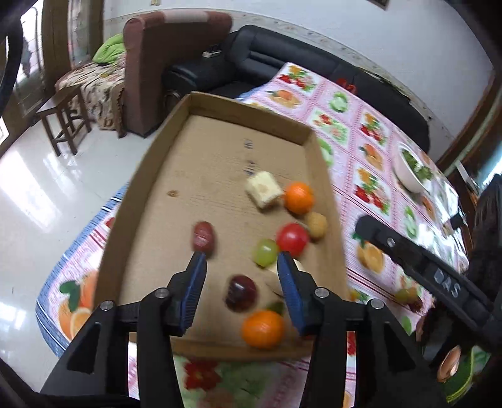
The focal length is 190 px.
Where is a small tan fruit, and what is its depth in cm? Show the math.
Pixel: (317, 224)
Edges: (311, 211), (323, 238)
Apparent size = √((323 - 311)² + (238 - 211)²) = 30 px
Actual size ≈ 3.2 cm
Distance from the camera = focal length × actual size / apparent size = 190 × 3.2 / 30 = 20.3 cm
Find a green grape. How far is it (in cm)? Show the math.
Pixel: (265, 251)
Edges: (258, 265), (274, 241)
Apparent size = √((274 - 258)² + (265 - 241)²) = 29 px
Actual size ≈ 2.7 cm
Distance from the camera = focal length × actual size / apparent size = 190 × 2.7 / 29 = 17.7 cm
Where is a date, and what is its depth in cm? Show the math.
Pixel: (204, 237)
Edges: (191, 239), (216, 239)
Apparent size = 216 - 191 = 25 px
Actual size ≈ 2.2 cm
Distance from the camera = focal length × actual size / apparent size = 190 × 2.2 / 25 = 16.7 cm
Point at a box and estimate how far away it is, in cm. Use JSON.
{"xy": [132, 201], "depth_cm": 15.4}
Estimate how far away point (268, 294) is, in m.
0.164
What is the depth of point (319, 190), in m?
0.236
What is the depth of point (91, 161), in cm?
107.8
